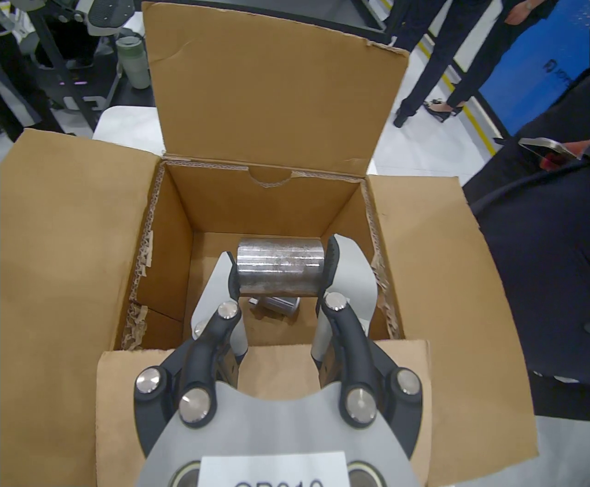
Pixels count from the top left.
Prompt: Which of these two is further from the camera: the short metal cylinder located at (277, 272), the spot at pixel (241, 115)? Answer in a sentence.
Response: In terms of distance to the camera, between the short metal cylinder located at (277, 272) and the spot at pixel (241, 115) the larger belongs to the spot at pixel (241, 115).

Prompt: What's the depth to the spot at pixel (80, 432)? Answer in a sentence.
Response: The distance from the camera to the spot at pixel (80, 432) is 0.122 meters.

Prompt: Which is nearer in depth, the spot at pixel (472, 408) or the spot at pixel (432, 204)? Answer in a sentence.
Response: Of the spot at pixel (472, 408) and the spot at pixel (432, 204), the one in front from the camera's view is the spot at pixel (472, 408).

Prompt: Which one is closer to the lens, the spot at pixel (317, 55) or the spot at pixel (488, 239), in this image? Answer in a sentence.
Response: Depth-wise, of the spot at pixel (317, 55) and the spot at pixel (488, 239), the nearer is the spot at pixel (317, 55).

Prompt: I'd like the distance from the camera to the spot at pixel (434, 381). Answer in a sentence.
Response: The camera depth at the spot at pixel (434, 381) is 0.176 meters.

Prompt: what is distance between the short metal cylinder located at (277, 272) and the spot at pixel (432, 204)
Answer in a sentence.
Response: The estimated distance from the spot at pixel (432, 204) to the short metal cylinder located at (277, 272) is 0.227 meters.

